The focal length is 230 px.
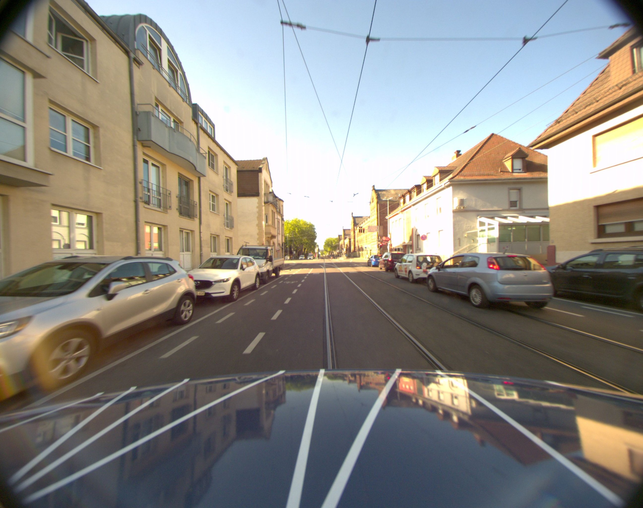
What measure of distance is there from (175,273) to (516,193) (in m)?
25.7

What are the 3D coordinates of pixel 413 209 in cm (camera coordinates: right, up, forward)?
(1135, 586, 2835)

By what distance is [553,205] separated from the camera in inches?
435

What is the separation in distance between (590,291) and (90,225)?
49.5 ft

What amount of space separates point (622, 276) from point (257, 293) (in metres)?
11.9

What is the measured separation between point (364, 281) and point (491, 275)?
7.55 meters

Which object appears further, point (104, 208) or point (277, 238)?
point (277, 238)

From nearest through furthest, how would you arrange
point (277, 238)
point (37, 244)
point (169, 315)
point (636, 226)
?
point (169, 315)
point (37, 244)
point (636, 226)
point (277, 238)

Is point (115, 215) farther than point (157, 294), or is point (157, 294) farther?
point (115, 215)

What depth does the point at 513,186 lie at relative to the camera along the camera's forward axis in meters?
19.6

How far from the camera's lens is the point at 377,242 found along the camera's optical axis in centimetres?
6384

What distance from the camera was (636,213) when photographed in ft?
27.1

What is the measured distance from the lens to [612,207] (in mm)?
8940

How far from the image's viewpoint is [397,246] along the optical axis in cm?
3493

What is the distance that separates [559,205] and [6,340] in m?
17.2

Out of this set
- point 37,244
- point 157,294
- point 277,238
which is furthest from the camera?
point 277,238

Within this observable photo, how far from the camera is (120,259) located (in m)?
7.79

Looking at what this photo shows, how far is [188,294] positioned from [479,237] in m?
22.2

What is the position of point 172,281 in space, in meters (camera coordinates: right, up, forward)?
(-3.46, -0.58, 5.20)

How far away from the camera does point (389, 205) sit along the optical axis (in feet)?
224

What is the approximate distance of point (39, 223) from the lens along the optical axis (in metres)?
5.60

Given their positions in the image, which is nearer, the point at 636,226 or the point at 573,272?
the point at 573,272

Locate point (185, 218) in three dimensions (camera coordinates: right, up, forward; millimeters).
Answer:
(-7167, 1991, 11822)
